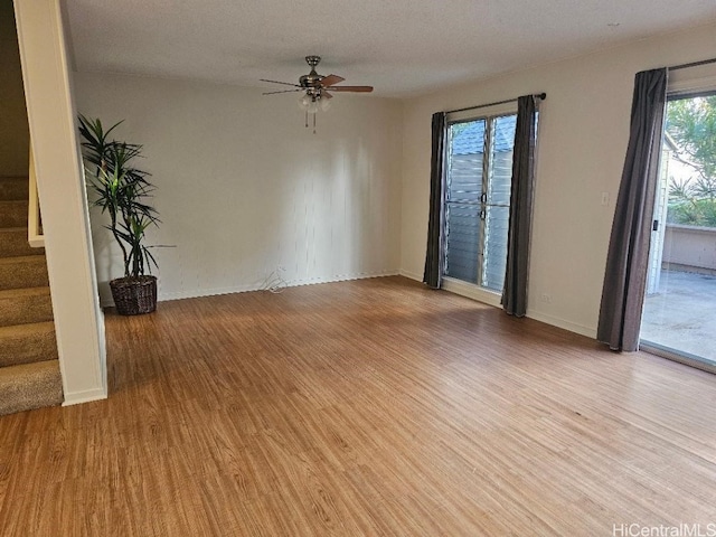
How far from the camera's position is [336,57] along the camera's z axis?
4332 mm

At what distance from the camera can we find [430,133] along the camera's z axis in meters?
6.26

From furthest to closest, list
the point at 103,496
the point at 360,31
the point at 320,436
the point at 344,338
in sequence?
the point at 344,338 → the point at 360,31 → the point at 320,436 → the point at 103,496

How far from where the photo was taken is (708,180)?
11.6 feet

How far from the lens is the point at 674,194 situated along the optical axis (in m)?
3.76

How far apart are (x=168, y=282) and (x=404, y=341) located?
3050 millimetres

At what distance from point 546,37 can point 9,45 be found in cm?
510

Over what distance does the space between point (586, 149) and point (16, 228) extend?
5009 mm

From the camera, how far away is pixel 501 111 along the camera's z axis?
5086 millimetres

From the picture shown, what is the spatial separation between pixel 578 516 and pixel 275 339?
2851 mm

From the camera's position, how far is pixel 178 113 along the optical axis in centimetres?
538

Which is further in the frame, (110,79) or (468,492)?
(110,79)

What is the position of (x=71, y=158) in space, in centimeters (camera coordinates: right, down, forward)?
(-171, -66, 282)

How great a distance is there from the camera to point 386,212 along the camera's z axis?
22.8 feet

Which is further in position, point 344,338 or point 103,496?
point 344,338

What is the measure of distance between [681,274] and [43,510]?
14.7 feet

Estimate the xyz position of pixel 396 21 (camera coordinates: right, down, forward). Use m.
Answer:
(0.27, -1.74, 3.34)

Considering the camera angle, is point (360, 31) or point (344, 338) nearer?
point (360, 31)

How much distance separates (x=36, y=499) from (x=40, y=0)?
261 centimetres

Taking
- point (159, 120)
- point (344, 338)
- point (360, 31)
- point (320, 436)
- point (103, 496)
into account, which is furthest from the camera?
point (159, 120)

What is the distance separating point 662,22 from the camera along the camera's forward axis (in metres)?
3.32

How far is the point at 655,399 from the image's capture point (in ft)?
10.2

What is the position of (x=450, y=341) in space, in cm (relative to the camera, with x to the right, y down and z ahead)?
(83, 66, 424)
